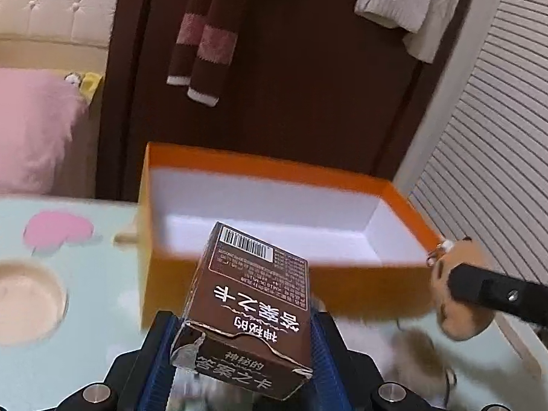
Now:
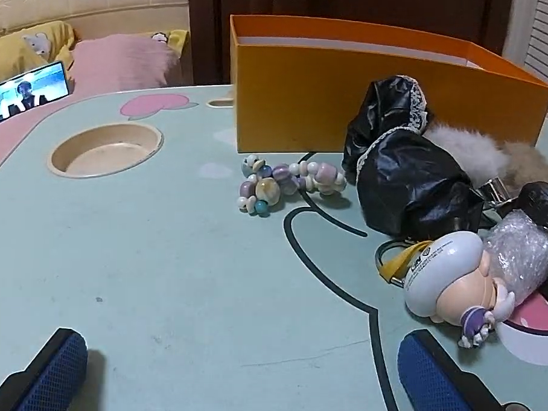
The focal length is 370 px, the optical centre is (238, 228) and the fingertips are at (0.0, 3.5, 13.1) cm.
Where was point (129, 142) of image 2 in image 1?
[33, 280]
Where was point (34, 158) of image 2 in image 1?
out of view
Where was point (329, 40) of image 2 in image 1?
[239, 178]
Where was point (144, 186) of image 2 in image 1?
[52, 371]
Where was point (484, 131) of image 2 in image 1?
[377, 307]
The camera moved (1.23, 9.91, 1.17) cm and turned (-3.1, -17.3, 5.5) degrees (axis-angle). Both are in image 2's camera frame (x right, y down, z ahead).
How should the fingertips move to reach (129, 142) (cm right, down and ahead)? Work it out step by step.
In image 1: (33, 280)
Lens distortion: too large to triangulate
Depth ~ 25.1 cm
Right of the camera ~ -7.8 cm
Down from the camera ~ -6.1 cm
From the fingertips = (right, down, depth) - fingertips = (-7.8, -6.1, 25.1) - (0.0, 3.5, 13.1) = (-7.8, -9.6, 12.0) cm
If I closed now, would that point be between the fingertips? no
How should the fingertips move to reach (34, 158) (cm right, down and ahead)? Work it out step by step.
In image 1: out of view, so can't triangulate
Depth ~ 22.4 cm
Right of the camera ~ -14.0 cm
Down from the camera ~ -4.8 cm
From the fingertips = (right, down, depth) - fingertips = (-14.0, -4.8, 22.4) - (0.0, 3.5, 13.1) = (-14.0, -8.3, 9.3) cm
If I closed now, would that point be between the fingertips? no
